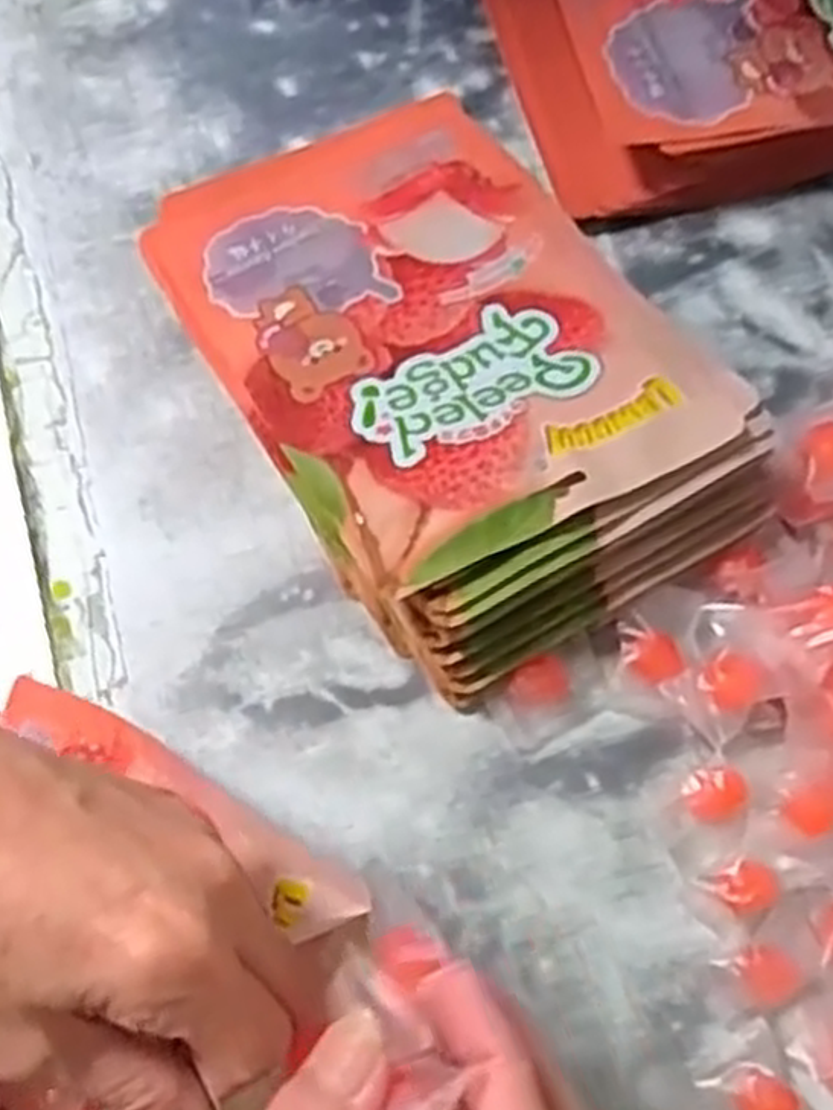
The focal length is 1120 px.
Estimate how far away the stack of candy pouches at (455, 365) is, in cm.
47.0
